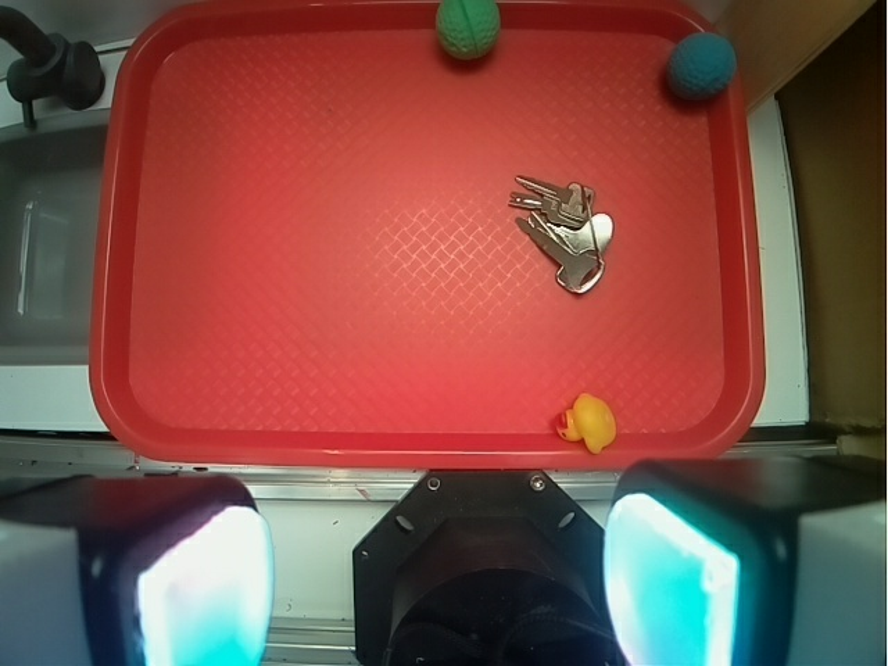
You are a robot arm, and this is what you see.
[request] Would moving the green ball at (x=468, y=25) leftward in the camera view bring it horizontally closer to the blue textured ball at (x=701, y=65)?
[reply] No.
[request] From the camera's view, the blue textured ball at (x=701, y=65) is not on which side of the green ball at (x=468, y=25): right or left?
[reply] Left.
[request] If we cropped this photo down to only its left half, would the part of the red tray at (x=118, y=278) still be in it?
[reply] Yes.
